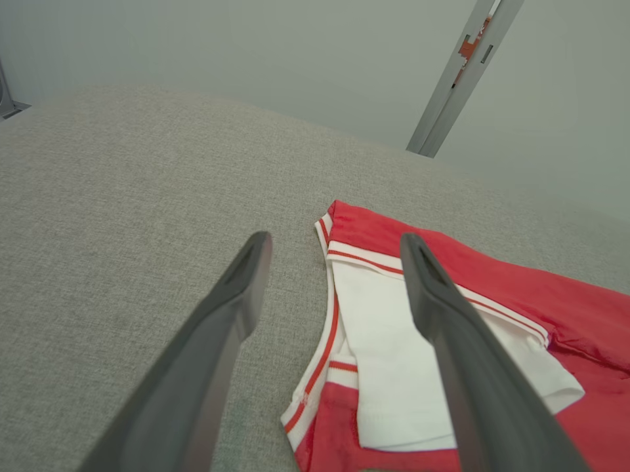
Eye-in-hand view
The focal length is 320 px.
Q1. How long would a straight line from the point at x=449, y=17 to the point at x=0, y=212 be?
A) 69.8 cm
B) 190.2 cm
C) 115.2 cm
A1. A)

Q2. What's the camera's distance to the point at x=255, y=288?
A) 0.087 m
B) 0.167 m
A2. A)

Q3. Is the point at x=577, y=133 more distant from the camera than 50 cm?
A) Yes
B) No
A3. A)

